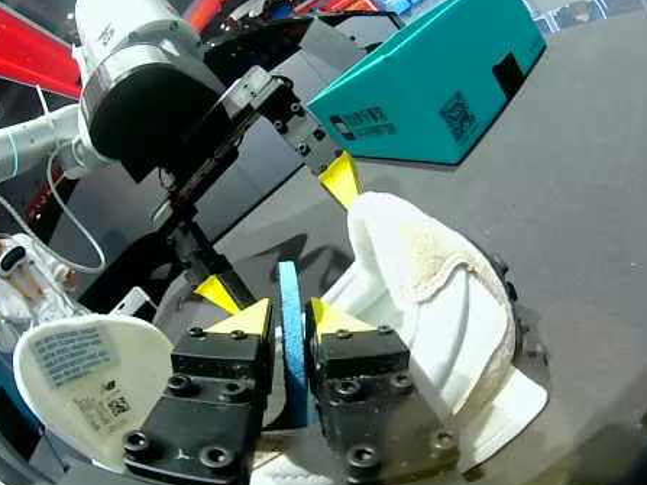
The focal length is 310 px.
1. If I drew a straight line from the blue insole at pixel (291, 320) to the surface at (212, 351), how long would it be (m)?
0.038 metres
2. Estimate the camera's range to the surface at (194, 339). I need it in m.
That's 0.081 metres.
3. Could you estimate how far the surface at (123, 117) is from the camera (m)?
Roughly 0.125 metres.
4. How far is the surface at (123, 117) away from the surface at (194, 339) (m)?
Just about 0.121 metres.
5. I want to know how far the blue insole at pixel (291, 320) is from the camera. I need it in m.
I'd estimate 0.109 metres.
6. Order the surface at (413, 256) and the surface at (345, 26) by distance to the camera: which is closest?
Looks like the surface at (413, 256).
